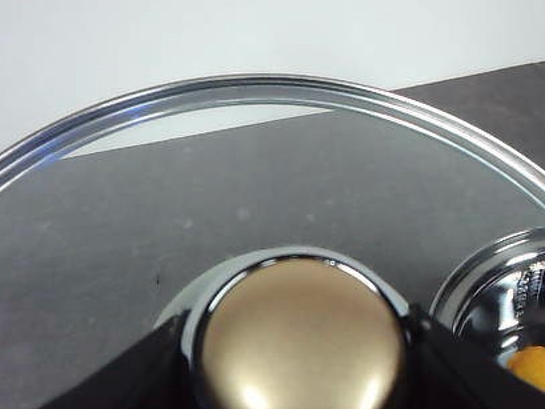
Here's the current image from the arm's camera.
Query: Now determine: the spot at pixel (473, 279) or the spot at pixel (405, 77), which is farther from the camera? Reply in plain English.
Result: I'd go with the spot at pixel (405, 77).
Query: What's the depth of the steamer at pixel (515, 292) in this frame? No need to be exact. Reply in plain English.
Result: Around 41 cm.
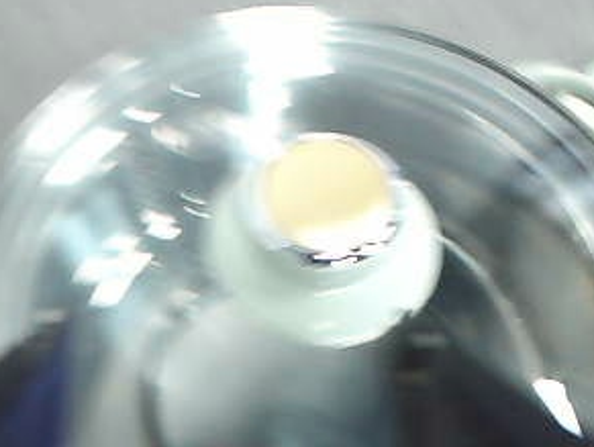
Query: Now determine: the spot at pixel (331, 166) or the spot at pixel (515, 360), which is farther from the camera? Reply in plain English.
Result: I'd go with the spot at pixel (515, 360).
Query: What's the depth of the spot at pixel (582, 272) in this frame? No need to be exact. Reply in plain English.
Result: Around 36 cm.
